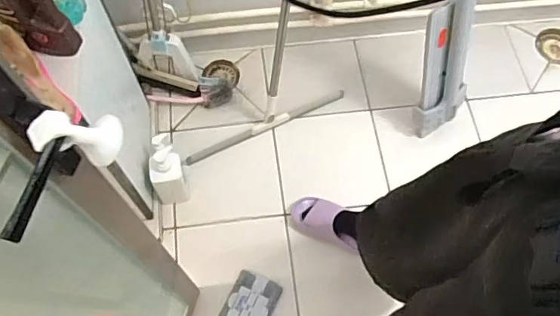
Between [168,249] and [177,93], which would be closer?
[168,249]

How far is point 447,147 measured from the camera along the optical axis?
59.61 inches

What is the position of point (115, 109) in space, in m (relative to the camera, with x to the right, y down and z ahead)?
(-0.443, -0.131, 1.348)

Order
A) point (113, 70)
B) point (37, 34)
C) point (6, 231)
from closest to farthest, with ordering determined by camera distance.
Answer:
point (6, 231) → point (37, 34) → point (113, 70)

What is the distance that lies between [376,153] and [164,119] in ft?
2.107

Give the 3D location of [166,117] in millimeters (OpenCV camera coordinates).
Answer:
(-342, -122, 1505)

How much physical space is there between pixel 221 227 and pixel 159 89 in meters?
0.468

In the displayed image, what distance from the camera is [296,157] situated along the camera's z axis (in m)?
1.477

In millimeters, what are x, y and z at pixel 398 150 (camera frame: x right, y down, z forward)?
(359, -24, 1511)

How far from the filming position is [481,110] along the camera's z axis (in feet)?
5.186

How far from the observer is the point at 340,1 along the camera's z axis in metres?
1.497

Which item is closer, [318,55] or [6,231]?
[6,231]

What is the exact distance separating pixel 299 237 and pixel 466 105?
672mm

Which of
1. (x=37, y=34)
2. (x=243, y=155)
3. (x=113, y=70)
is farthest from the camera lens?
(x=243, y=155)

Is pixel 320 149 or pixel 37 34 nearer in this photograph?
pixel 37 34

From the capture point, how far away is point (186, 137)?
148.1cm

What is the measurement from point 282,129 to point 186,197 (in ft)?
1.133

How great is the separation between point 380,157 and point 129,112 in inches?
28.89

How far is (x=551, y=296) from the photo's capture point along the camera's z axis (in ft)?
1.164

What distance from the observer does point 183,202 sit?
1.415 meters

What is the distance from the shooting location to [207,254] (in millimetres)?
1366

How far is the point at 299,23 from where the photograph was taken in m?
1.514

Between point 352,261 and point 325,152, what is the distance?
1.098 feet
